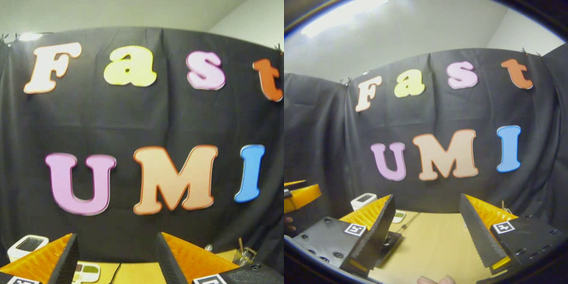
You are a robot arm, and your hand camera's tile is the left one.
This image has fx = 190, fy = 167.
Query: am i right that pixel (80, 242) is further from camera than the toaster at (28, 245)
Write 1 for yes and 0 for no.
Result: 1
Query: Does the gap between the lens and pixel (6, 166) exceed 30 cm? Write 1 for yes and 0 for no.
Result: 1
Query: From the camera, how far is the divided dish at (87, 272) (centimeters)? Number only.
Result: 60.4
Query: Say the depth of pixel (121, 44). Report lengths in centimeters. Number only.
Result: 85.9
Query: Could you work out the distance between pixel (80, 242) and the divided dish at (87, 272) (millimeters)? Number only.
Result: 166
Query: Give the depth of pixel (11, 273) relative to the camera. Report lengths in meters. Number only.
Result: 0.060
